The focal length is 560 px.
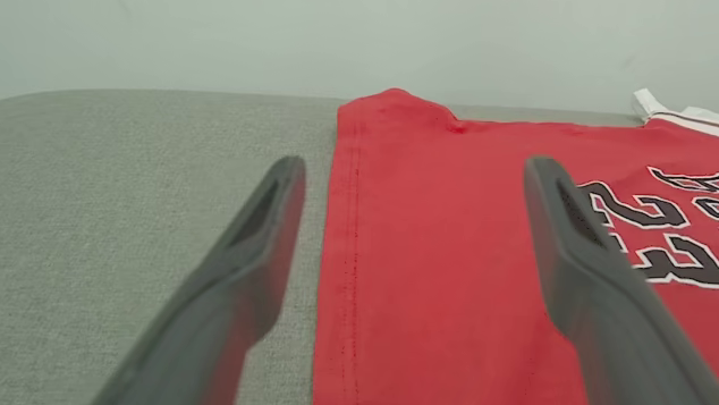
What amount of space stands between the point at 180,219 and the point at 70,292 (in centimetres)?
6.3

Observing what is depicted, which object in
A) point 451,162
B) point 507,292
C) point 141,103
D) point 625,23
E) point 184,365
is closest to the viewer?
point 184,365

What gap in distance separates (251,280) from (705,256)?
30.0cm

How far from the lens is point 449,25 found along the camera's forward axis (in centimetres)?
59.3

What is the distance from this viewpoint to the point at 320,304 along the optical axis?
0.27m

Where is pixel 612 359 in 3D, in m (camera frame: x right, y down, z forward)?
(0.032, 0.020, 0.070)

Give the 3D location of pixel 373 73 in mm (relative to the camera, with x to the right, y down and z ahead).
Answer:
(15, -148, 626)

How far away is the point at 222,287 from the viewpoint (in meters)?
0.08

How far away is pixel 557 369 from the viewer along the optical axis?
242 millimetres

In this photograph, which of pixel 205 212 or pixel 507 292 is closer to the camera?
pixel 507 292

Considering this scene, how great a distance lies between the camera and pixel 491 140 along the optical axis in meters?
0.40

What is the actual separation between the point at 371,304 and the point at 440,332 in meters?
0.03

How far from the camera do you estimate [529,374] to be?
9.42 inches

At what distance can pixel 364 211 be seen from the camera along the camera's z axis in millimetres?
320

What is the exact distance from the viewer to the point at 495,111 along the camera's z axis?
1.571 feet

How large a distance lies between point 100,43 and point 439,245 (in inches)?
19.34

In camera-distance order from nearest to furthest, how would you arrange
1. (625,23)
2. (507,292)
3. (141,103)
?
(507,292) < (141,103) < (625,23)

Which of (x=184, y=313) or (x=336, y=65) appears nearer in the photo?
(x=184, y=313)

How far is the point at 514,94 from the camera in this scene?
640mm

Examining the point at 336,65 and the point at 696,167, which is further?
the point at 336,65

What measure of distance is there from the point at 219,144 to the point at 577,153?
0.25m

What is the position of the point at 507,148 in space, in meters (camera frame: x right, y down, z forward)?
(0.105, -0.038, 0.390)

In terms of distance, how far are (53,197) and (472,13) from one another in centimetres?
44.0
